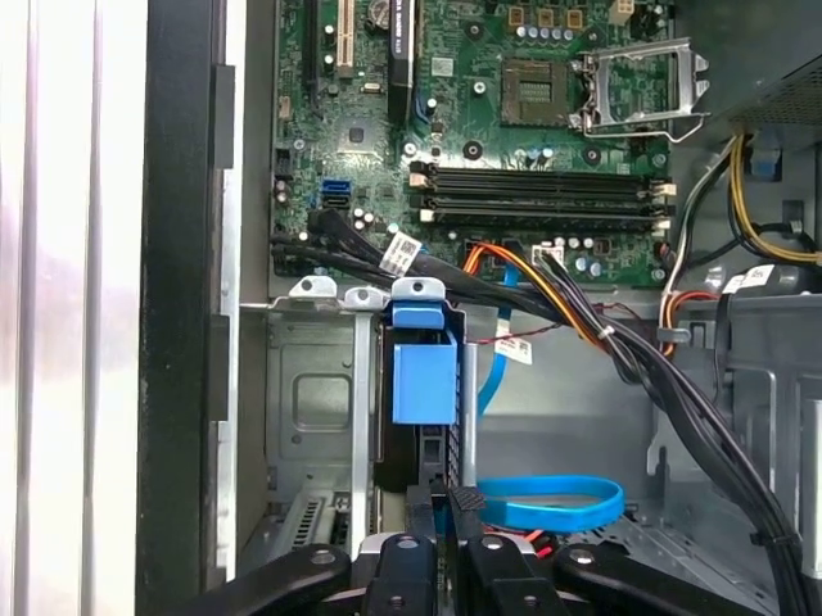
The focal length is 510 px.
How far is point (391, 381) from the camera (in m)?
0.171
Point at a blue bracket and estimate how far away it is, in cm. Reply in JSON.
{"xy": [424, 366], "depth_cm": 16.8}
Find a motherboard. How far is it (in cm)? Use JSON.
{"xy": [429, 118], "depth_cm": 31.1}
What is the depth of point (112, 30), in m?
0.321
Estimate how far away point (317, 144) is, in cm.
30.7
